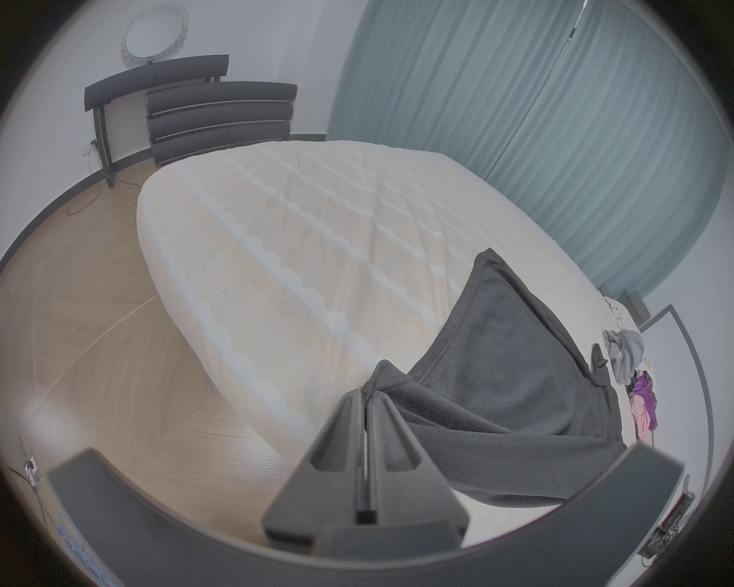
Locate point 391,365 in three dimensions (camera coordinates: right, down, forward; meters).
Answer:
(0.020, 0.057, 0.151)

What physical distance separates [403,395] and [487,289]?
0.676 feet

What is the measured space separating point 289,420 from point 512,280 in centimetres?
35.6

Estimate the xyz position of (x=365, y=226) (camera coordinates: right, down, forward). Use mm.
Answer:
(-2, -86, 249)

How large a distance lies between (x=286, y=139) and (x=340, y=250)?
203.8 centimetres

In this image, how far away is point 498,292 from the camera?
261 millimetres

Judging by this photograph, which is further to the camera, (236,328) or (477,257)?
(477,257)

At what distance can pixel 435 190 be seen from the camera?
0.451m

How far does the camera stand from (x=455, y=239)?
12.56 inches

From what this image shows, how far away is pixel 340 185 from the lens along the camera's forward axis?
30.1 centimetres

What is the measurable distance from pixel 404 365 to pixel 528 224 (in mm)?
1043

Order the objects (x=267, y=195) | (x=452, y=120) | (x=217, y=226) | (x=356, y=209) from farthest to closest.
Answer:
(x=452, y=120)
(x=356, y=209)
(x=267, y=195)
(x=217, y=226)

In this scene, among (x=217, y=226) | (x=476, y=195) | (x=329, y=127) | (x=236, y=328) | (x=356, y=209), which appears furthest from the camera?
(x=329, y=127)

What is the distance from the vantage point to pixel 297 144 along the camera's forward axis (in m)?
0.366

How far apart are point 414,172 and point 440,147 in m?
1.219

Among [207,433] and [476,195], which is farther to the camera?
[476,195]

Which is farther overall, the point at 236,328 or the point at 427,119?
the point at 427,119

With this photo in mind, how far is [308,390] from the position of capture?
0.126 m

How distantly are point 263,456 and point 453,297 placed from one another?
0.536 metres

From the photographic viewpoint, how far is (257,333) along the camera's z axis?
13.6 centimetres

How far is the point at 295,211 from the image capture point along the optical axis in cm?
22.6

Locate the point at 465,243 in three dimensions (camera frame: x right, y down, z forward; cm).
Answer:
(17.7, -8.9, 32.5)

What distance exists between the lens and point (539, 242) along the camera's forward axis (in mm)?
622
